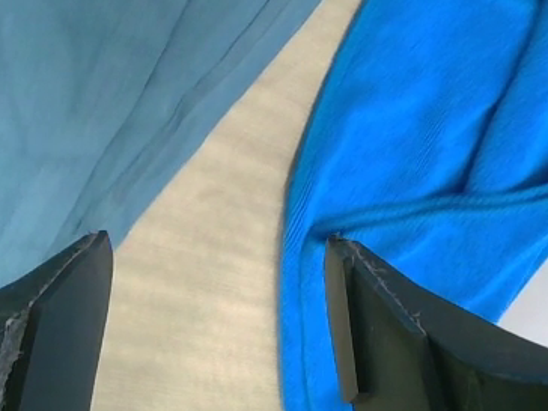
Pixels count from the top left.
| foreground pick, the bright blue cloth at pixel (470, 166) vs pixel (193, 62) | pixel (193, 62) |
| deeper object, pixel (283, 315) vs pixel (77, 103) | pixel (283, 315) |
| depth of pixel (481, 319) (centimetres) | 9.6 |
